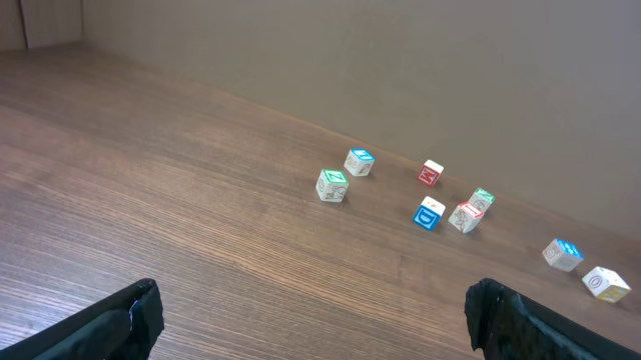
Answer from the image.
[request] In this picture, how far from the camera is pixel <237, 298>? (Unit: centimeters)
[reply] 27.3
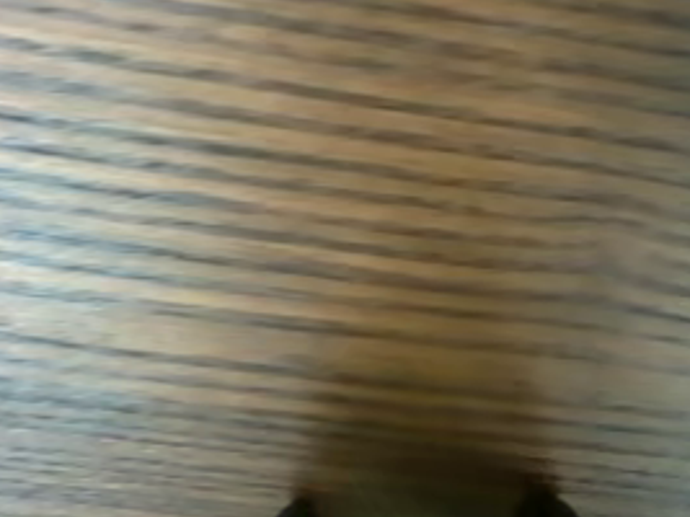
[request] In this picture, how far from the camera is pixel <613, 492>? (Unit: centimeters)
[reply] 9.4
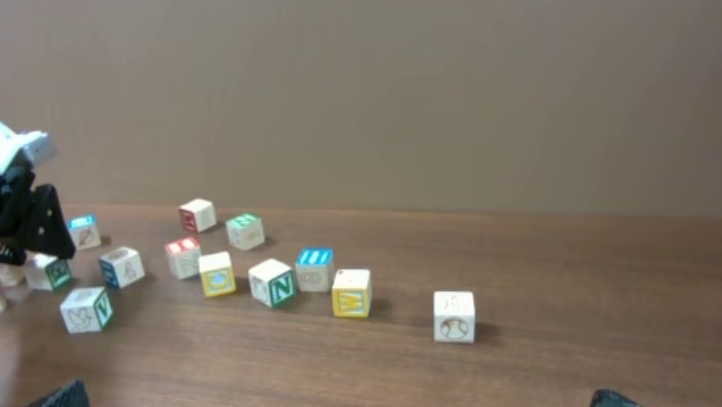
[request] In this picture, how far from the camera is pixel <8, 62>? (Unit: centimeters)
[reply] 68.7
